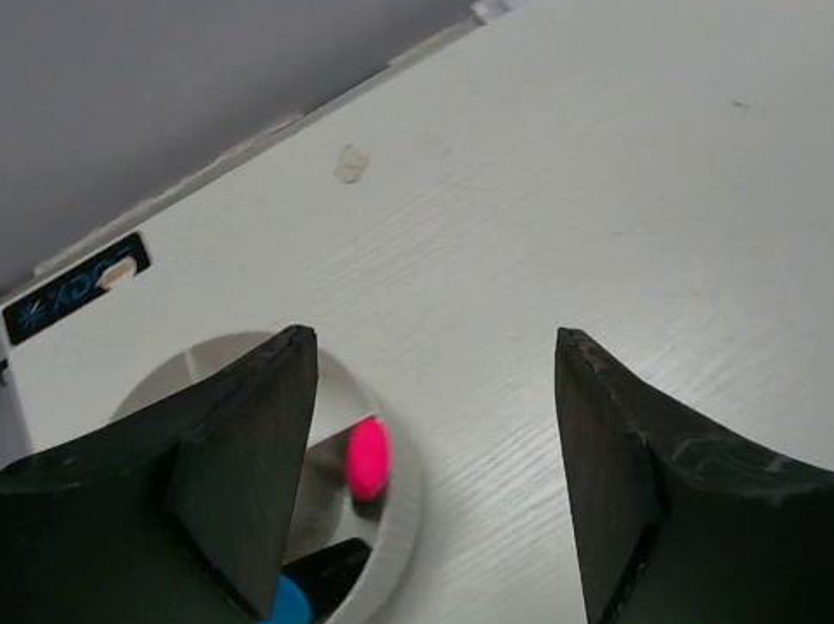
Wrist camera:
What's the minimum gripper opening that fits around the pink stick at pixel x=366, y=456? In centimetres, please.
I'd put it at 1.9 centimeters.
Figure out the length of the pink stick at pixel x=366, y=456. In centimetres, please.
Looks like 3.5 centimeters.
I'd like the distance from the camera to the black marker at pixel x=328, y=572. In centimetres, please.
It's roughly 29.0 centimeters from the lens.
Calculate the distance from the black marker at pixel x=328, y=572 to the pink stick at pixel x=366, y=456. In centimetres, please.
I'd say 5.6 centimeters.
